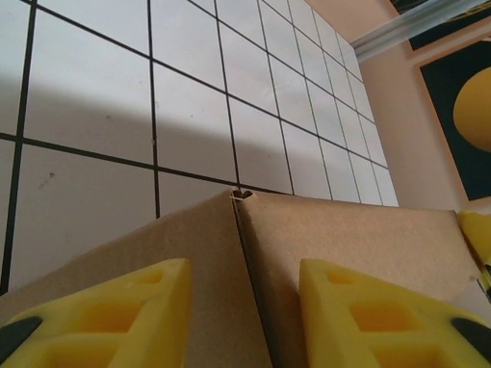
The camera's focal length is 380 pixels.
The distance between the lens and the paper box at pixel (248, 243) is 9.7 cm.
